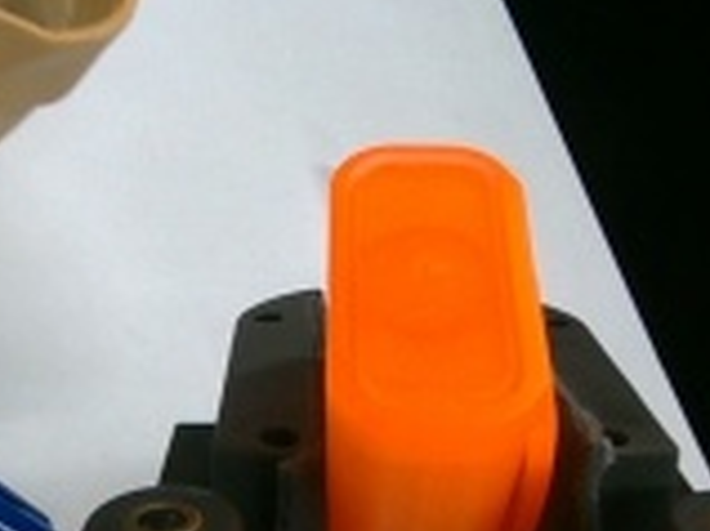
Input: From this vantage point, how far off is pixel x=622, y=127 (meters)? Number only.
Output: 1.09
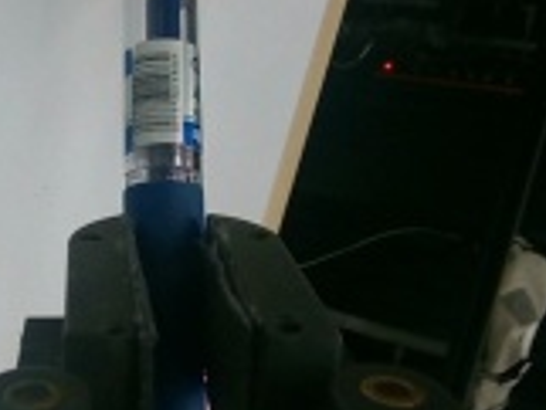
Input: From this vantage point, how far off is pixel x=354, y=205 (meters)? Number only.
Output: 1.75
